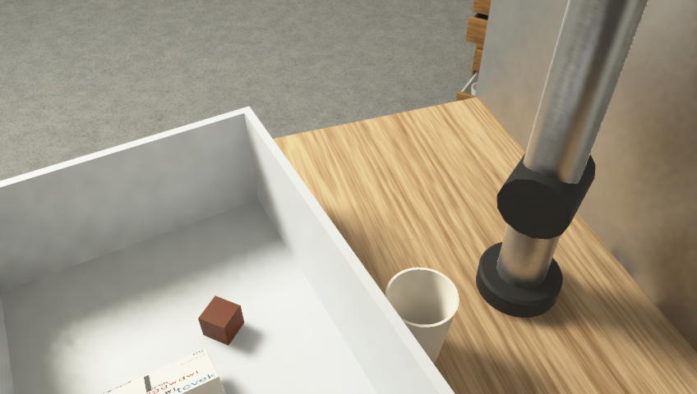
**How much is the distance from the cup located at (424, 305) to the cube located at (221, 320)? Answer in a sentence.**
The cup located at (424, 305) and the cube located at (221, 320) sit about 249 millimetres from each other.

**Straight-line distance, point (283, 111) to point (635, 287)? Answer in a sentence.**
The distance separating point (283, 111) and point (635, 287) is roughly 1835 millimetres.

**How far into the scene is the cup located at (424, 305), counting from the camera? Answer in a sentence.**
The cup located at (424, 305) has a depth from the camera of 722 millimetres.

